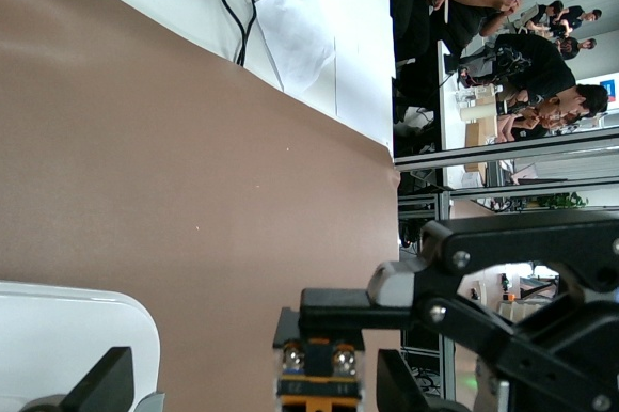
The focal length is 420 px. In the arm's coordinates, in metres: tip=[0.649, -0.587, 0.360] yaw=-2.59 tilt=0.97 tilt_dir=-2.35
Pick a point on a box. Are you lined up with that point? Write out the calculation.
Box: pixel (21, 350)
Spot straight below the gripper: (254, 371)
Error right in the image ≈ 0.001 m
Error up in the image ≈ -0.015 m (measured parallel to the ground, though from here the point appears above the landing spot)
Image right, in the arm's axes = (cos(yaw), sin(yaw)) = (cos(-2.59), sin(-2.59)) = (-0.852, -0.524)
Image up, in the arm's axes = (-sin(yaw), cos(yaw)) = (0.524, -0.852)
Move = error right · image right + error up · image up = 0.001 · (-0.852, -0.524) + (-0.015) · (0.524, -0.852) = (-0.009, 0.012) m
Target = tip + move = (0.649, -0.587) + (-0.009, 0.012) = (0.640, -0.575) m
Length of the move = √((-0.009)² + 0.012²) = 0.015 m
Lined up (within 0.02 m)? 0.015 < 0.02, so yes
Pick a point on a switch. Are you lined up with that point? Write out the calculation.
Switch: pixel (317, 402)
Spot straight below the gripper: (254, 371)
Error right in the image ≈ 0.006 m
Error up in the image ≈ -0.009 m
Image right, in the arm's axes = (cos(yaw), sin(yaw)) = (cos(-2.59), sin(-2.59)) = (-0.852, -0.524)
Image up, in the arm's axes = (-sin(yaw), cos(yaw)) = (0.524, -0.852)
Move = error right · image right + error up · image up = 0.006 · (-0.852, -0.524) + (-0.009) · (0.524, -0.852) = (-0.010, 0.005) m
Target = tip + move = (0.649, -0.587) + (-0.010, 0.005) = (0.639, -0.582) m
Length of the move = √((-0.010)² + 0.005²) = 0.011 m
Lined up (within 0.02 m)? 0.011 < 0.02, so yes
